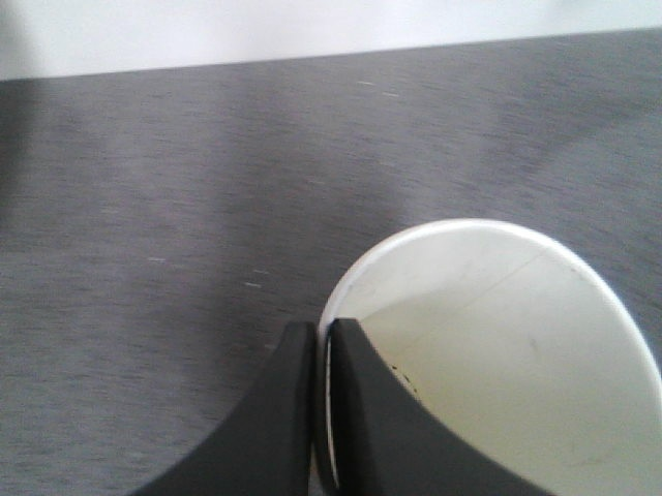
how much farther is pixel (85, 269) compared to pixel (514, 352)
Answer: Around 207mm
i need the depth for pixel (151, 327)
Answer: Around 331mm
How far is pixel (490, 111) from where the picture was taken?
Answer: Around 414mm
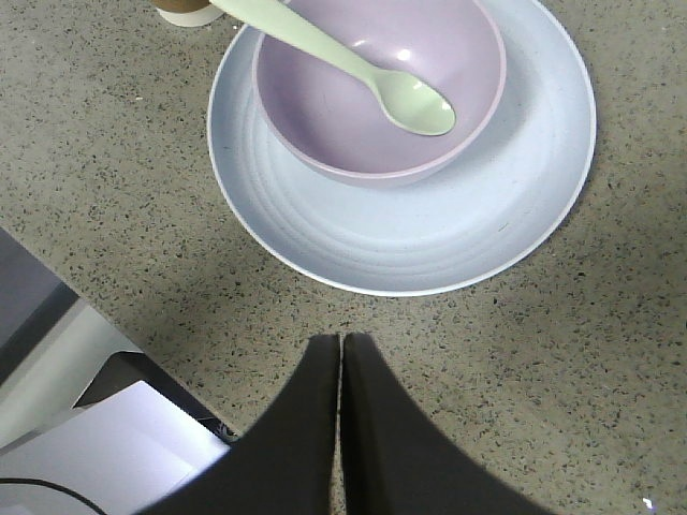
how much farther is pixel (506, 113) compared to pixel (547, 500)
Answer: Around 58mm
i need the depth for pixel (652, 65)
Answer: Around 349mm
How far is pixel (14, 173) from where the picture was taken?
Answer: Around 349mm
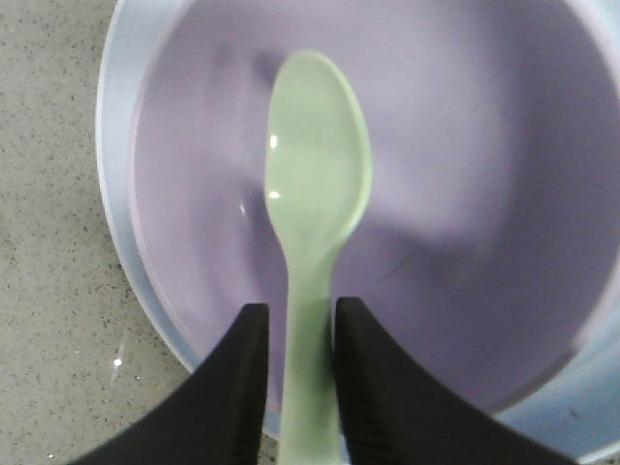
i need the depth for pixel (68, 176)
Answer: Around 255mm
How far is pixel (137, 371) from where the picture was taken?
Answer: Around 246mm
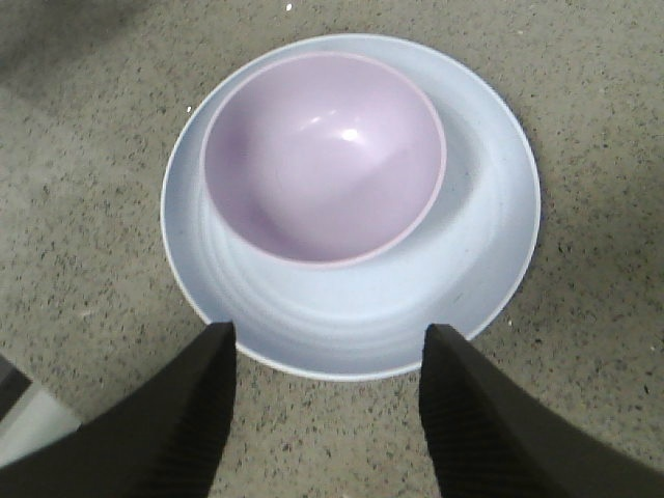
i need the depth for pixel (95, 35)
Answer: Around 402mm
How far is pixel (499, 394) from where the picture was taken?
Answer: Around 86mm
